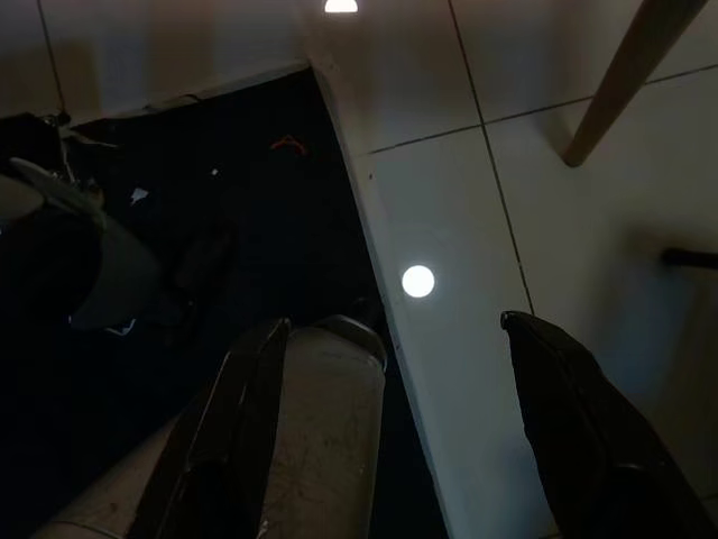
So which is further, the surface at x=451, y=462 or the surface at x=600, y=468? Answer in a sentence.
Of the surface at x=451, y=462 and the surface at x=600, y=468, the one sitting further away is the surface at x=451, y=462.

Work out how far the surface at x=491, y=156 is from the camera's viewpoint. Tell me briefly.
The scene depth at the surface at x=491, y=156 is 0.663 m.

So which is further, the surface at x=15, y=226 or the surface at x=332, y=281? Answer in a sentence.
In this photo, of the surface at x=15, y=226 and the surface at x=332, y=281, the more distant one is the surface at x=332, y=281.

